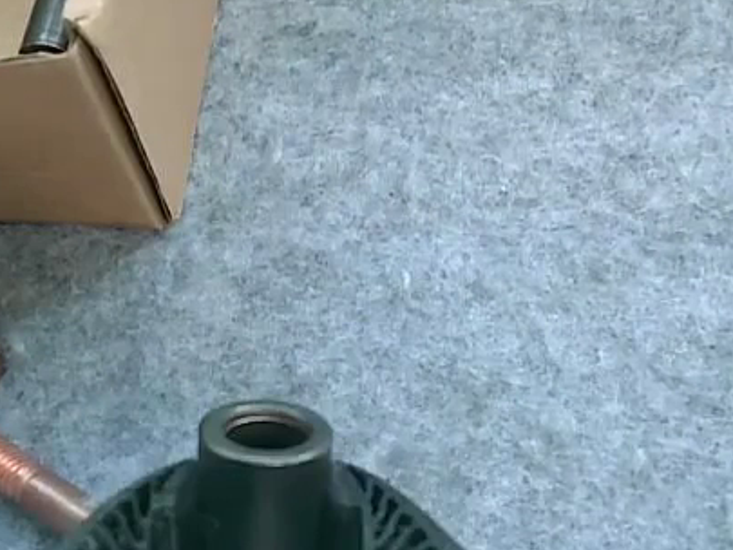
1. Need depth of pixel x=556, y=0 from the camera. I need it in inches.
8.9in
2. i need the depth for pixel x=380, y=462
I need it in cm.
17.0cm
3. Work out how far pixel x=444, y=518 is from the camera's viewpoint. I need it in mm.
165mm
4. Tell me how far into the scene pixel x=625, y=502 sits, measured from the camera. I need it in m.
0.167m
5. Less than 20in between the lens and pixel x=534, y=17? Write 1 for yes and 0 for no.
1
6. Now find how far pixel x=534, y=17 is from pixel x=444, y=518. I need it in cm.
13.4cm
